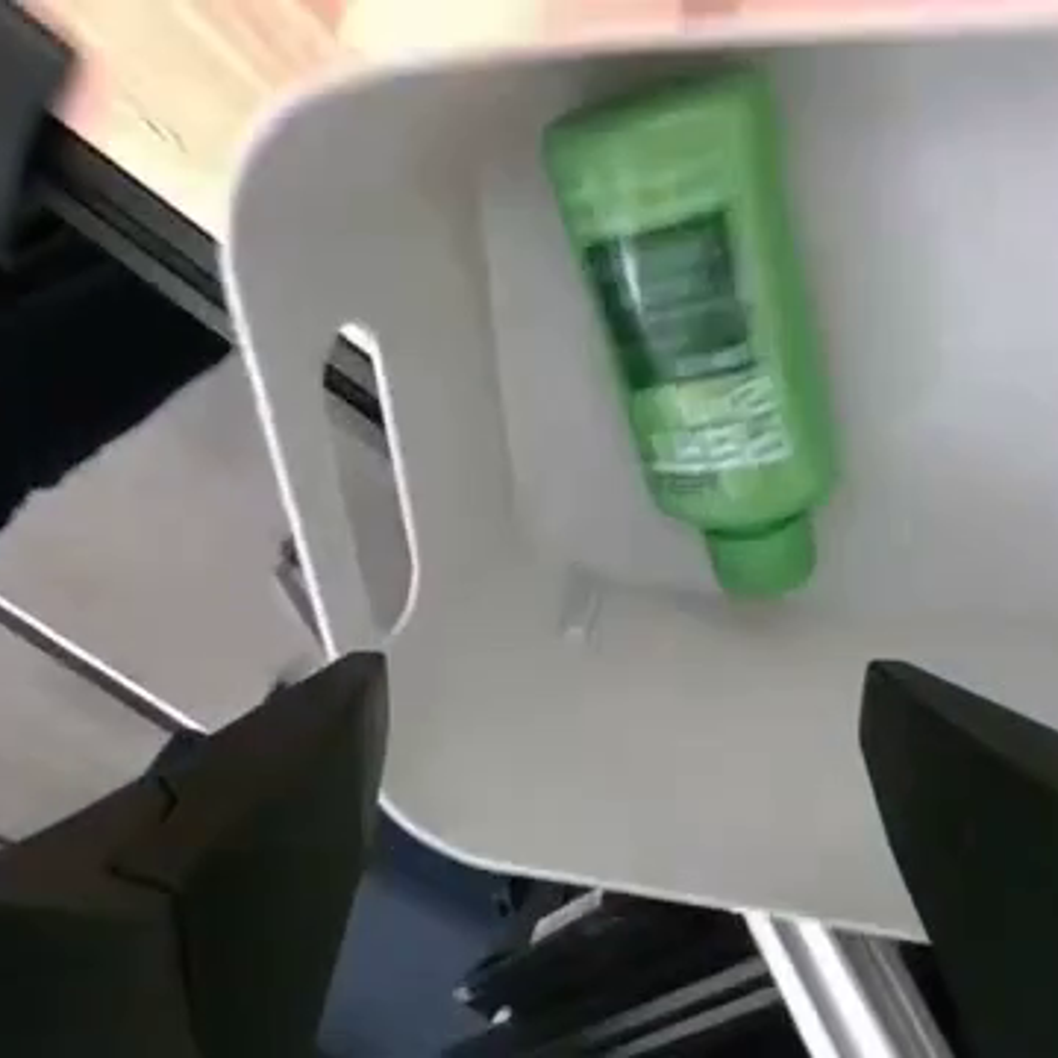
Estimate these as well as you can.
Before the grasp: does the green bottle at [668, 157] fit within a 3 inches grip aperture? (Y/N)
Y
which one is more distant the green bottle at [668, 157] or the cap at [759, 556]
the cap
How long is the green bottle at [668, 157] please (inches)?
3.8 inches
